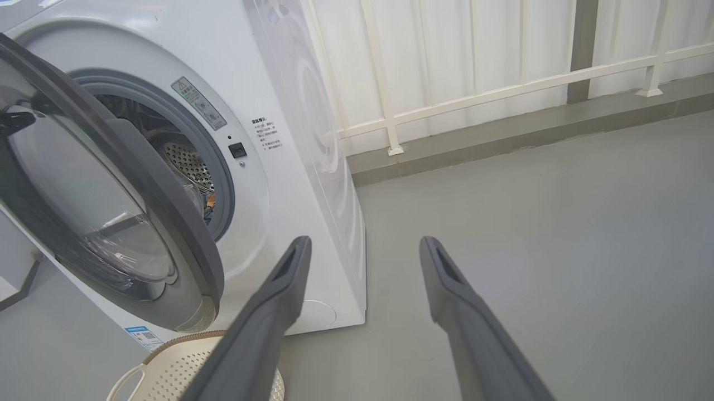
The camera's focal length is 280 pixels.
The door @ (168, 211) sits 24.7 cm from the camera.
When the machine @ (289, 111) and the point at (655, 42) are compared by distance to the camera, the closer is the machine @ (289, 111).
In this photo, of the white railing @ (503, 93) and the basket @ (168, 372), the more distant one is the white railing.
Of the point at (253, 153) and the point at (570, 15), the one with the larger depth is the point at (570, 15).
The camera sees the point at (412, 17) at a depth of 101.5 cm.
Of the point at (145, 156) and the point at (566, 15), the one sitting further away is the point at (566, 15).
The point at (225, 218) lies at roughly 47.1 cm from the camera.
